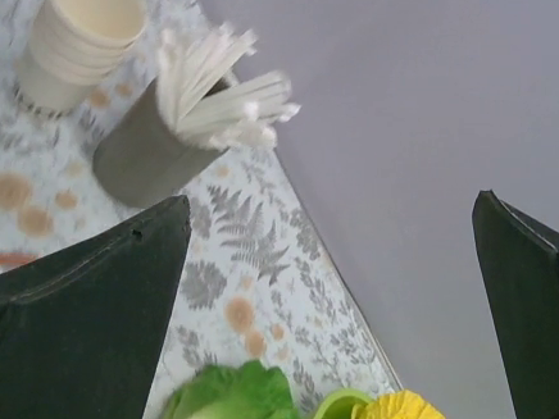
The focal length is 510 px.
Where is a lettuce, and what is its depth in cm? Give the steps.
Position in the image: (228, 405)
Edges: (168, 402), (292, 402)
Apparent size = 292 - 168 = 124 px
Real size ≈ 12.5 cm
Distance = focal length · real size / apparent size = 510 · 12.5 / 124 = 51.4 cm
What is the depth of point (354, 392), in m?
0.574
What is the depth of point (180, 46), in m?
0.468
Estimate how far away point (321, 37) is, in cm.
73.4
